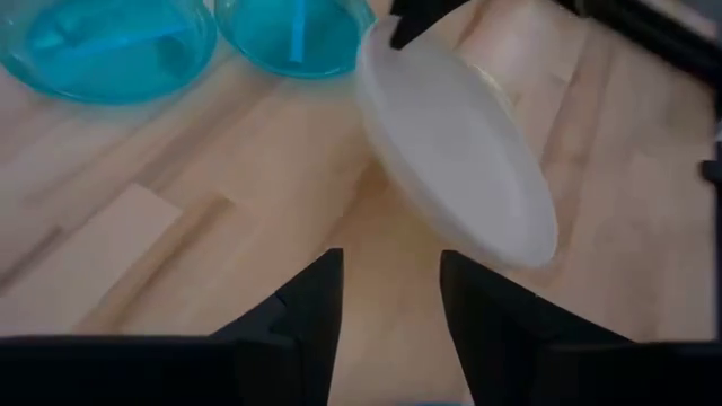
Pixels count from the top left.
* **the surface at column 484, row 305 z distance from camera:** 3.0in
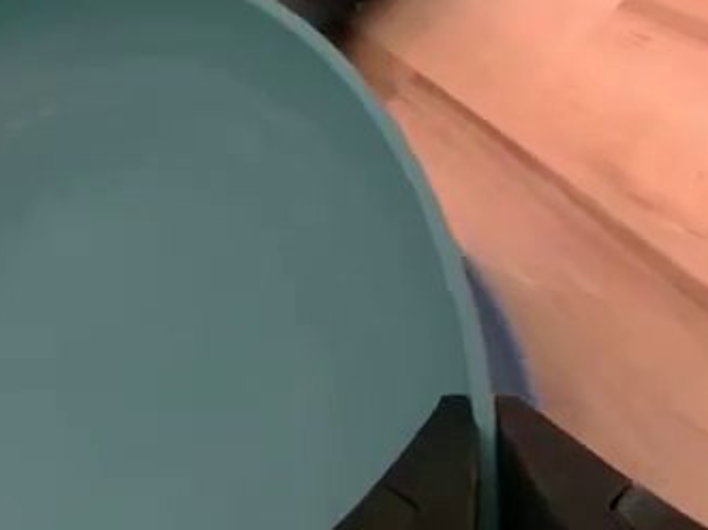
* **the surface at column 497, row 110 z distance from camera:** 10.8in
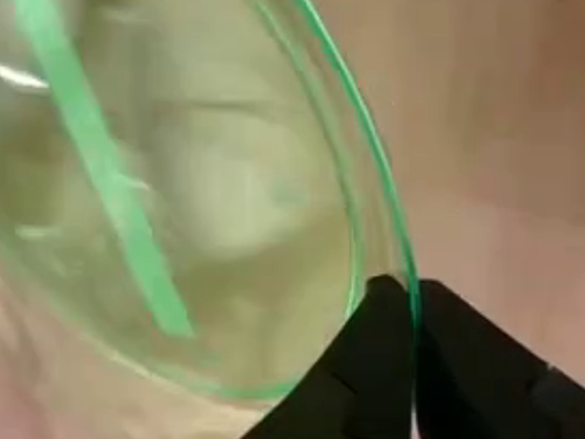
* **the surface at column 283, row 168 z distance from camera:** 5.6in
